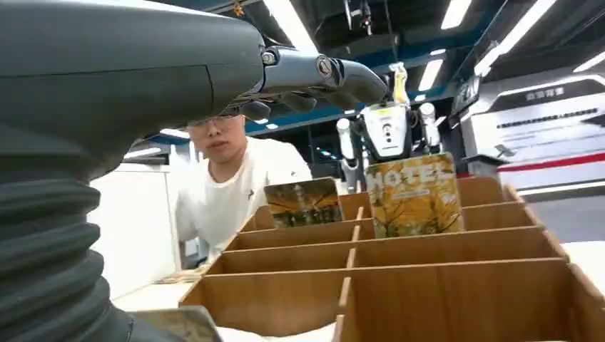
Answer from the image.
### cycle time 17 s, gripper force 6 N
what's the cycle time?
17 s

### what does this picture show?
A dark robot hand extends over a wooden compartment box holding printed cards, with a man and another robot in the background.

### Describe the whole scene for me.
A dark robotic arm and hand reaches in from the left above a wooden box split into compartments, with a few printed cards standing in or near it. A man in a white shirt is behind the box on the left, and a white and black robot stands further back. The room has a dark ceiling with bright strip lights.

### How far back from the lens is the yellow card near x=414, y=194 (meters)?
Approximately 0.177 m

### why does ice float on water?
Ice is less dense than liquid water because its molecules spread out into an open crystal structure when it freezes.

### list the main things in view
robot hand, wooden divided box, cards, man, white robot, ceiling lights

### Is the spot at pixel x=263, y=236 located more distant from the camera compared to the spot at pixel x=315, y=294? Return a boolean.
True

